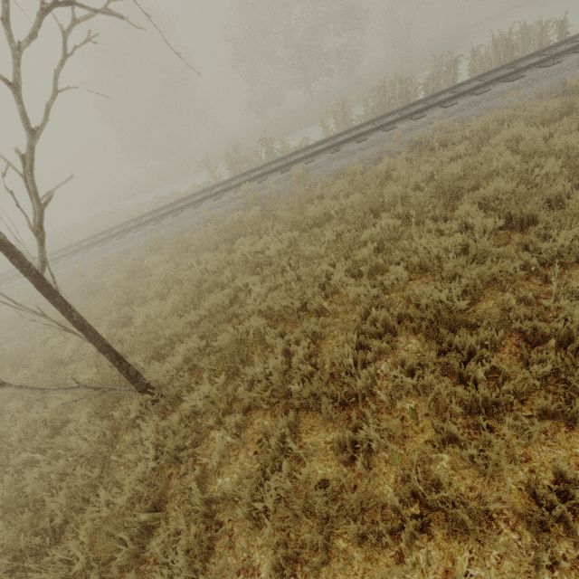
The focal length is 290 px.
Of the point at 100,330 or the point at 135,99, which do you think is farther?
the point at 135,99

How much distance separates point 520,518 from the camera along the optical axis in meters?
2.30

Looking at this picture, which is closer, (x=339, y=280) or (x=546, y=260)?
(x=546, y=260)

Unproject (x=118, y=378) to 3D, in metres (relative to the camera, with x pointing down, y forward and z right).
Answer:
(1.53, 4.98, -2.94)

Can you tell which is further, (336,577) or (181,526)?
(181,526)

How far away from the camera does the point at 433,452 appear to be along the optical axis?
2.86 m

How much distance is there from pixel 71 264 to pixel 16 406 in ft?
31.4

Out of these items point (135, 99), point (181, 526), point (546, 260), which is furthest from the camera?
point (135, 99)

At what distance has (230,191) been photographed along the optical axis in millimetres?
12086

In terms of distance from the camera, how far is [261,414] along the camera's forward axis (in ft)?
12.9

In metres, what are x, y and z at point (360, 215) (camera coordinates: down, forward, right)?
(-1.73, 6.79, 1.67)

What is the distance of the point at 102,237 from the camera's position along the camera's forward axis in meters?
14.5

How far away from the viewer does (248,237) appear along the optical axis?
785cm

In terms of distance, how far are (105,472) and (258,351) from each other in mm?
2604

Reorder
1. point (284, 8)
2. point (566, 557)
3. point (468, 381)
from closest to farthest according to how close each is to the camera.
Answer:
point (566, 557) → point (468, 381) → point (284, 8)

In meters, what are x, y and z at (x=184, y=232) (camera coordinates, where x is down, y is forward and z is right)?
(-2.16, 10.87, -3.96)

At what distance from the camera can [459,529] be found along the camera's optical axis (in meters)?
2.24

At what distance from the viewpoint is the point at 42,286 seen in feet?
11.2

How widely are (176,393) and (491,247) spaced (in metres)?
5.33

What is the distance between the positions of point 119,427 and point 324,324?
371cm

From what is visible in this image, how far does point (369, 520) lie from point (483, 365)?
6.55 ft

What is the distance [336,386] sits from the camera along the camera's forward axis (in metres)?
3.46
